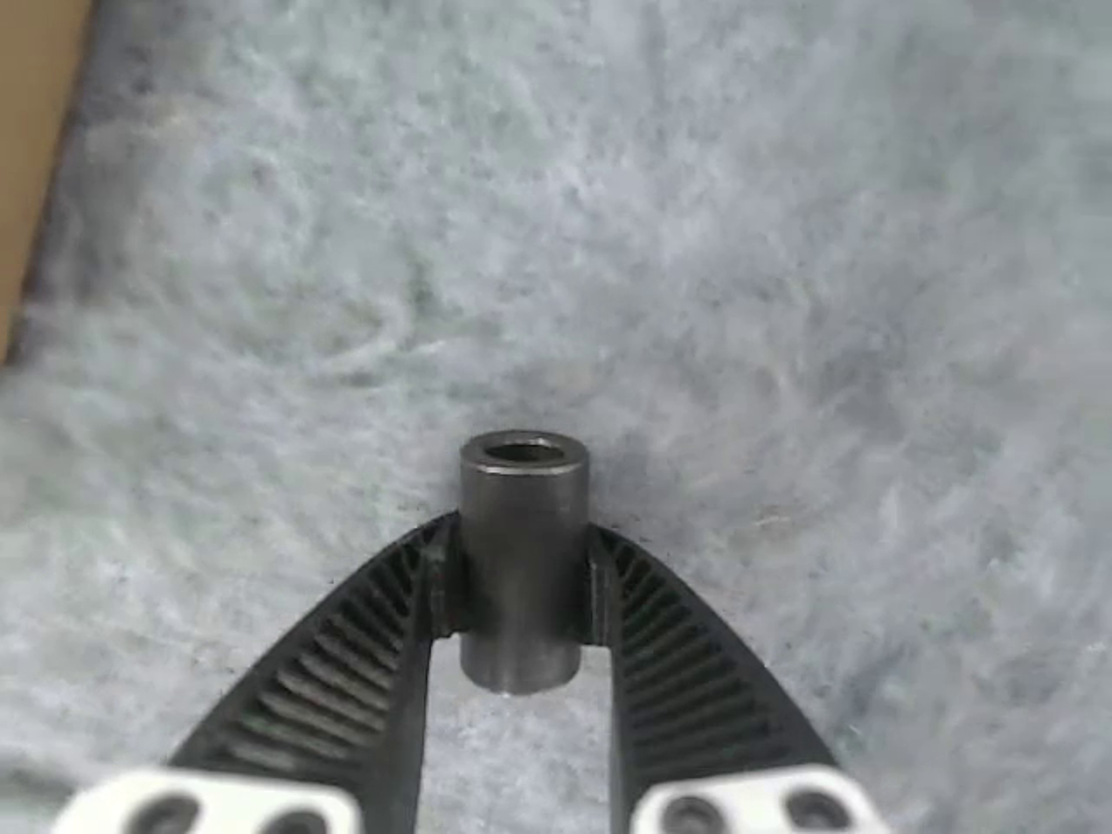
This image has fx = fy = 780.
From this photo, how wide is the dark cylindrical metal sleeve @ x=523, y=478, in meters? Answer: approximately 0.017 meters
